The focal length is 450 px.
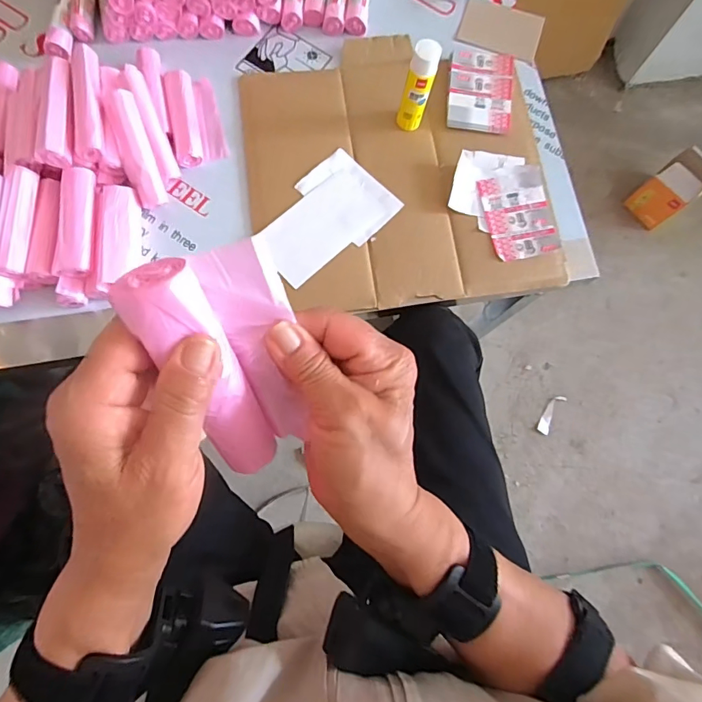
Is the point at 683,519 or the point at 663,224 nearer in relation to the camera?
the point at 683,519

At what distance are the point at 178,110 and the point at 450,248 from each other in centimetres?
36.4

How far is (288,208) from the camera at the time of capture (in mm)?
532

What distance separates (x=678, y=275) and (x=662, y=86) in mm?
507

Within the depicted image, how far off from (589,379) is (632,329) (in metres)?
0.153

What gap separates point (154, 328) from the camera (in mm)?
176

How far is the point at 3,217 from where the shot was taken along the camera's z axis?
46.9 cm

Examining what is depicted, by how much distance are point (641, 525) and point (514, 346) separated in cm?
43.1

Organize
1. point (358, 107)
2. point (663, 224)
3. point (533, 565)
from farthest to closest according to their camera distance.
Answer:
point (663, 224) > point (533, 565) > point (358, 107)

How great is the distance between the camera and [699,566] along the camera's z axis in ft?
2.833

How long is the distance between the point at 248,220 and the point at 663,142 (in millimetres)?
1110

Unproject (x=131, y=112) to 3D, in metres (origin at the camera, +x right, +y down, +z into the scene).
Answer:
(-0.242, -0.263, 0.494)

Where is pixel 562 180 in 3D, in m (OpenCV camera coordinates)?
(0.269, -0.217, 0.569)

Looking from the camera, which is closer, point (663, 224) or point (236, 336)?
point (236, 336)

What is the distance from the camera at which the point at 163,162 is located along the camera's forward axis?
519 mm

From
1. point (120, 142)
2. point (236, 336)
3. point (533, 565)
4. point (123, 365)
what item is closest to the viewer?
point (123, 365)

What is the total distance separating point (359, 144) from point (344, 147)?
18 mm

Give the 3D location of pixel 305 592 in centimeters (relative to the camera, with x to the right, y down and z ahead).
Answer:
(-3.5, 18.6, 34.7)

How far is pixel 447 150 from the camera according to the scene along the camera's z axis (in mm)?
564

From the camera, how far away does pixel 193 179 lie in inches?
21.33

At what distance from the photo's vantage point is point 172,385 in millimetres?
181

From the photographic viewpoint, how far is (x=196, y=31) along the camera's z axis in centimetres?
57.7
